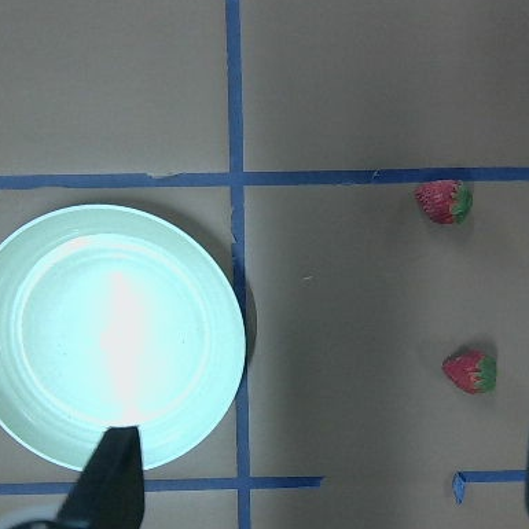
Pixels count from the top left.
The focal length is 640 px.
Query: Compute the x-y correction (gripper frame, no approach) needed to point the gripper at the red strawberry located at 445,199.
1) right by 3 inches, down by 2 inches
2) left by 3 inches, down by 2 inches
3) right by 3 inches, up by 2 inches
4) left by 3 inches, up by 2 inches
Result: 3) right by 3 inches, up by 2 inches
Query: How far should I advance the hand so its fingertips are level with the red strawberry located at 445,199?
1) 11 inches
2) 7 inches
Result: 1) 11 inches
